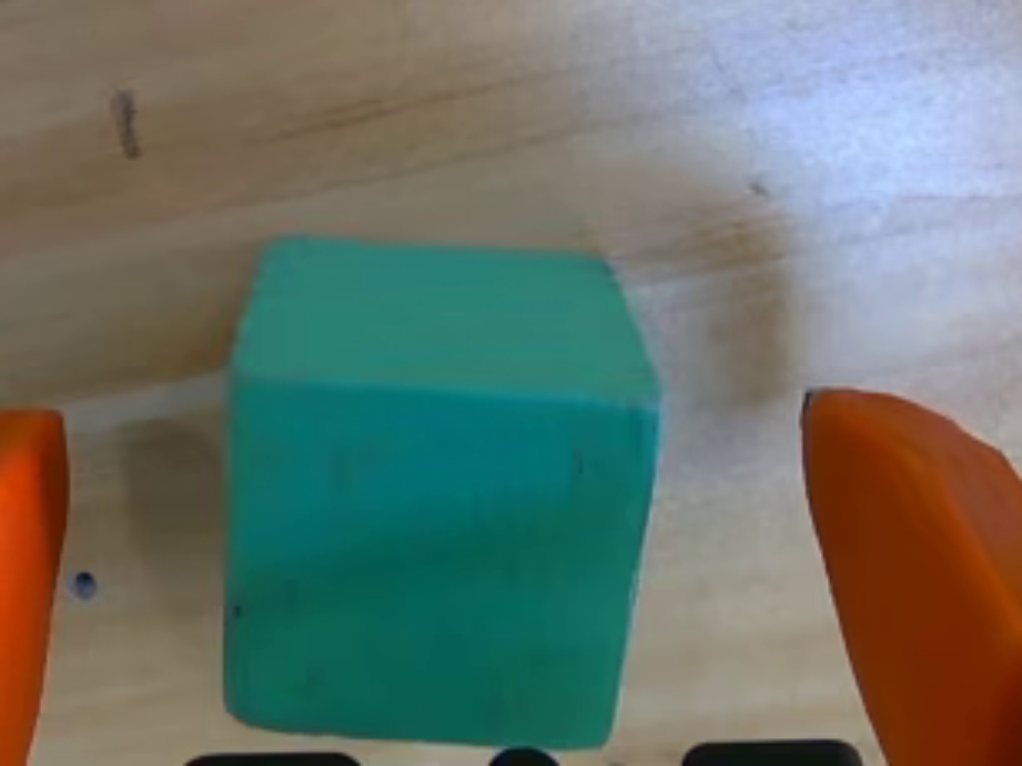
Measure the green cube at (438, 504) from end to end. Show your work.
Real span ≈ 5.5 cm
Edges: (426, 740), (452, 248)
Span in the image = √((452 − 426)² + (740 − 248)²) = 493 px
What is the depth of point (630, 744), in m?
0.184
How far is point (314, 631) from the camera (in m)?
0.129
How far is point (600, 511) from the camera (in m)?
0.122
